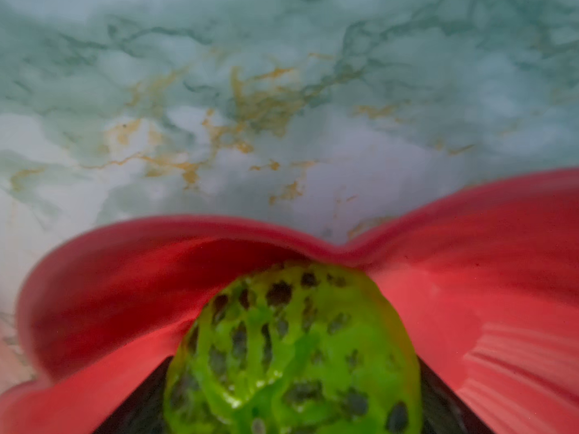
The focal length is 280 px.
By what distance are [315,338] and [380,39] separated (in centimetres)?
7.4

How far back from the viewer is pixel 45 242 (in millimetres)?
116

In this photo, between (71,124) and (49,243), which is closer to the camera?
(71,124)

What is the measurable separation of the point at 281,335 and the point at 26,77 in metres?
0.103

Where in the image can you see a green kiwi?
[291, 378]

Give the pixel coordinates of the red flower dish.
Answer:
(512, 314)

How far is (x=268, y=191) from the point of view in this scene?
98mm

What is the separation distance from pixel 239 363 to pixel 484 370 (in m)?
0.137

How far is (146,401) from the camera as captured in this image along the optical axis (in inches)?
2.77

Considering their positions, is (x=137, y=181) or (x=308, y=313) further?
(x=137, y=181)

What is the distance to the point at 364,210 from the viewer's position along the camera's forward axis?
100mm

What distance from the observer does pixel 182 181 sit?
9.8 centimetres

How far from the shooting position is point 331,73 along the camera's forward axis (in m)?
0.078

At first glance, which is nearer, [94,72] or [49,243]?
[94,72]

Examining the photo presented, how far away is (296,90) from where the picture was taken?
0.080 metres

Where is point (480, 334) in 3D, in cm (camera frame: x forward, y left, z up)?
(12.8, -8.8, -5.1)

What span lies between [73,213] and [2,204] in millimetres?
28

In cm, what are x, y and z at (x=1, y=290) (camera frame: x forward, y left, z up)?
(13.3, 13.9, -3.3)

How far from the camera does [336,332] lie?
65 mm
